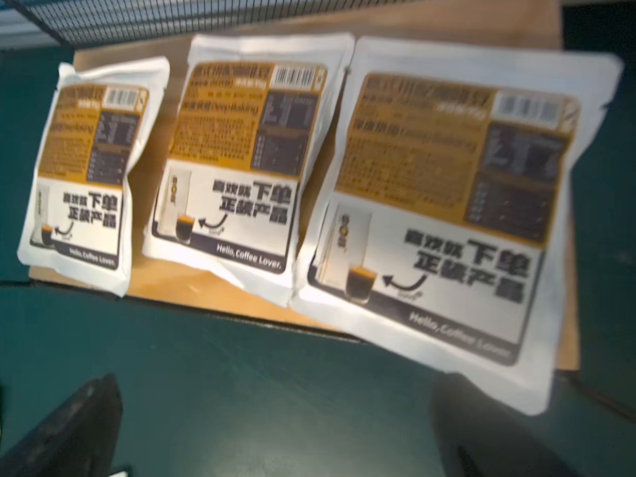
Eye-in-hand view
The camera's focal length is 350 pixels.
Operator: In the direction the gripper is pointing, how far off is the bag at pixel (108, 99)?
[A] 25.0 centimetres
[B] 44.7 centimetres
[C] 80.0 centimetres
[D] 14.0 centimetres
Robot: D
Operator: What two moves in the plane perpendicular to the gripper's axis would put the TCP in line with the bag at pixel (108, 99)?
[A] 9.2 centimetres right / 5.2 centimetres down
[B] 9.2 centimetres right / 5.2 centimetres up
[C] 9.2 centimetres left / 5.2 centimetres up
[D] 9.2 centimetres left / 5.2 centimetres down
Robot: C
